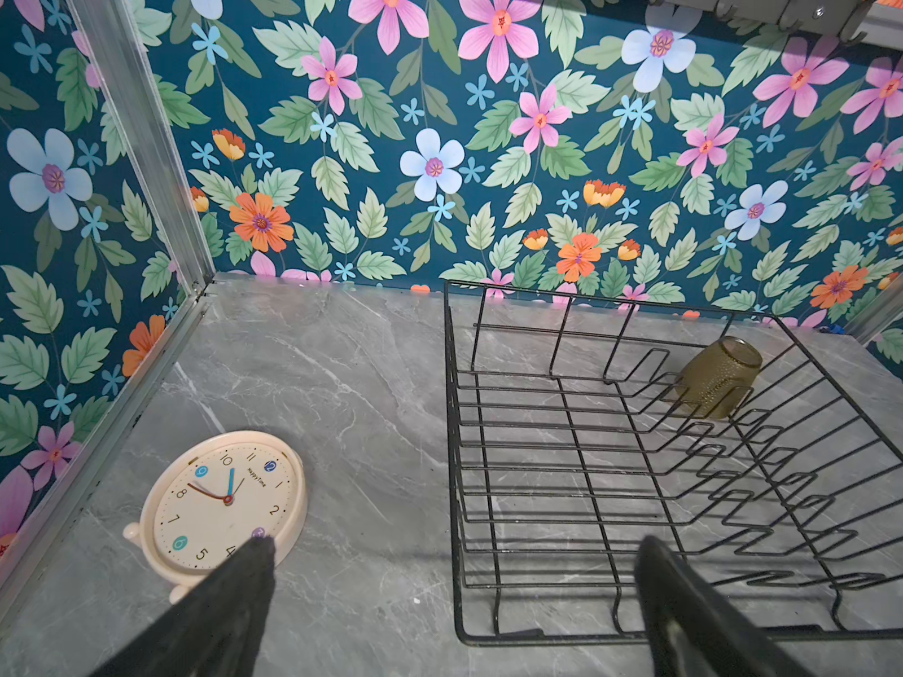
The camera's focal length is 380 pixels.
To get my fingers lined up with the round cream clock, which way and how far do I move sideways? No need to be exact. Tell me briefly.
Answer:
0.20 m left, roughly.
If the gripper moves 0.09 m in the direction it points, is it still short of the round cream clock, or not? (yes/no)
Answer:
Yes.
